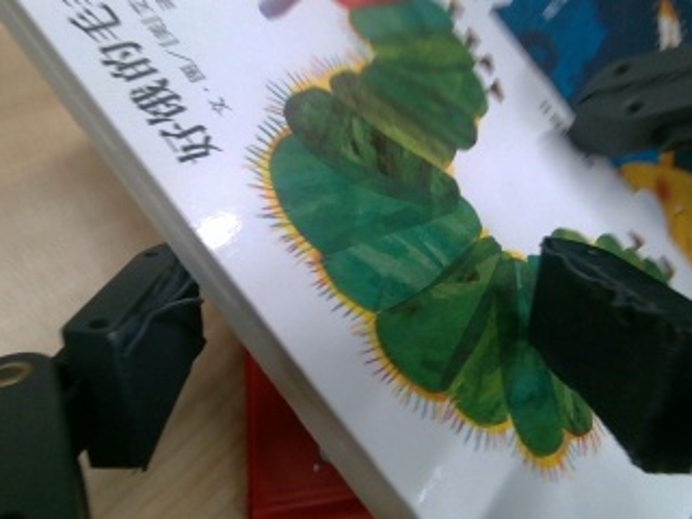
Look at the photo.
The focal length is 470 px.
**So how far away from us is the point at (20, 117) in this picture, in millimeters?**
132 mm.

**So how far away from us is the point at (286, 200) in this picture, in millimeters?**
81 mm.

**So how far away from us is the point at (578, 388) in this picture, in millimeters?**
83 mm.

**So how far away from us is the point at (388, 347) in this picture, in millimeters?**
82 mm.

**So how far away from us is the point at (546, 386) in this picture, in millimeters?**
97 mm.

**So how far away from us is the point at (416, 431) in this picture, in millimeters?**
79 mm.

